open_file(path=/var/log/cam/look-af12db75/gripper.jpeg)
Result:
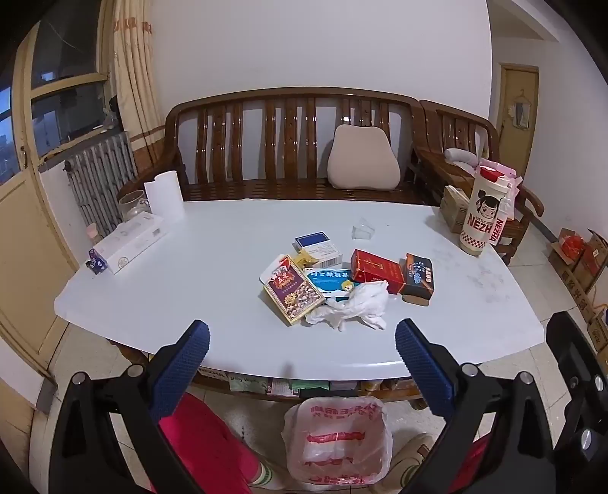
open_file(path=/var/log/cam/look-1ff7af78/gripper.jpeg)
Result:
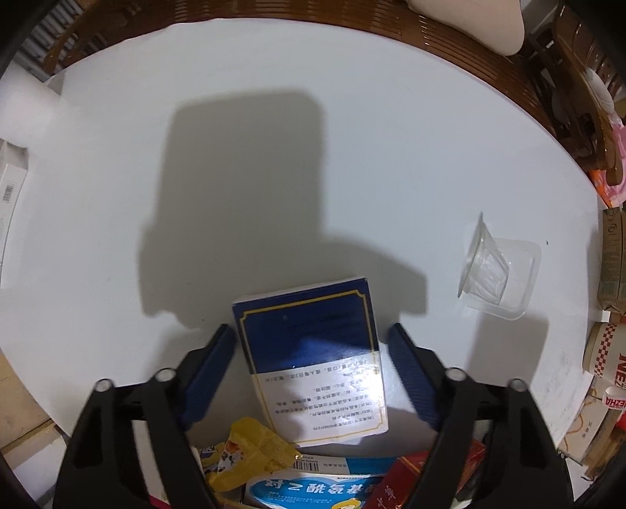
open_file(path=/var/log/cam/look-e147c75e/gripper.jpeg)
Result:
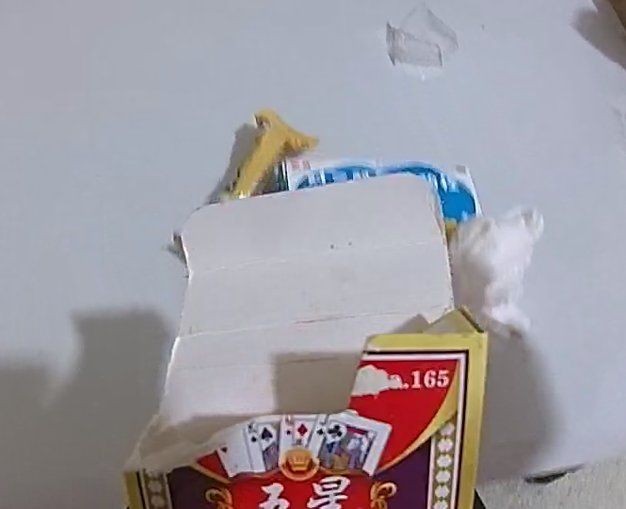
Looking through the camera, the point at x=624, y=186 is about 372 mm away.
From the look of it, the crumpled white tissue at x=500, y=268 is 252 mm from the camera.
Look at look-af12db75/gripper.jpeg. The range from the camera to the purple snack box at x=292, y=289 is 321 mm.
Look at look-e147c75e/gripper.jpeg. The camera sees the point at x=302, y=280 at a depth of 111 mm.
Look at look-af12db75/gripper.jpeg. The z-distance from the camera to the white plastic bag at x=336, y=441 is 539 mm.
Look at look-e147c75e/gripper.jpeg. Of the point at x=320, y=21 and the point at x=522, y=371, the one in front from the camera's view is the point at x=522, y=371.
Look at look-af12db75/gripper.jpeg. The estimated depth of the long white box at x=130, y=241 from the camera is 421 mm.
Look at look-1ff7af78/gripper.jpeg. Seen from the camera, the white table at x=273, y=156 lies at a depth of 118 mm.
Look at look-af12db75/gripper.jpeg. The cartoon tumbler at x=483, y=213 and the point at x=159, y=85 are 1877 mm apart.
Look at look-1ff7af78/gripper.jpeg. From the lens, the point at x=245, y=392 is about 117 mm away.
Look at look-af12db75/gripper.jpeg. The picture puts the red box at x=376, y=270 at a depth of 348 mm.
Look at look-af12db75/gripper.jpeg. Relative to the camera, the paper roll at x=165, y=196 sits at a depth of 507 mm.
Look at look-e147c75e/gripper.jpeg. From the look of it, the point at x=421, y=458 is 85 mm from the camera.
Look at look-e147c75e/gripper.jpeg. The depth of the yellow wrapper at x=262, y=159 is 297 mm.
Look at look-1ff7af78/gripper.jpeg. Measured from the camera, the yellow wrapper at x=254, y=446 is 87 mm away.
